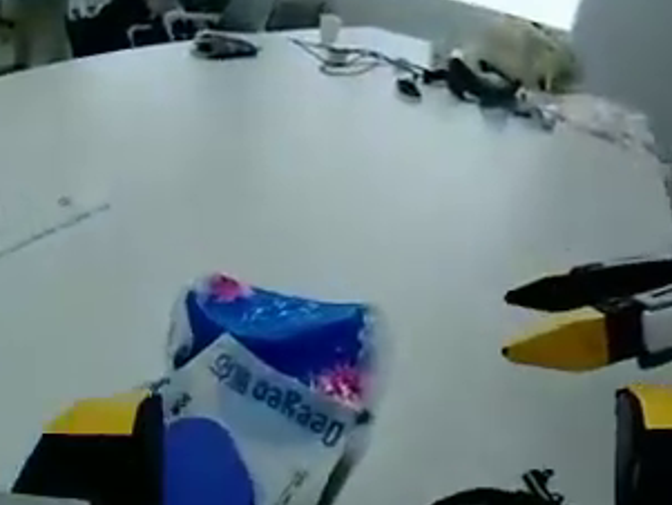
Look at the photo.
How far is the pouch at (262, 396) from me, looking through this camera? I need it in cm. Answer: That's 26.7 centimetres.
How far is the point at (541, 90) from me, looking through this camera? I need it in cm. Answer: That's 128.9 centimetres.
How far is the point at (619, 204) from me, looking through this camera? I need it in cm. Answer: That's 63.4 centimetres.
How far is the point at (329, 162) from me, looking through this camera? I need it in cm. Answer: That's 59.6 centimetres.
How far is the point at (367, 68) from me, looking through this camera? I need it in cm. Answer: That's 108.7 centimetres.
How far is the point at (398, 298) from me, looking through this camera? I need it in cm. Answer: That's 39.2 centimetres.
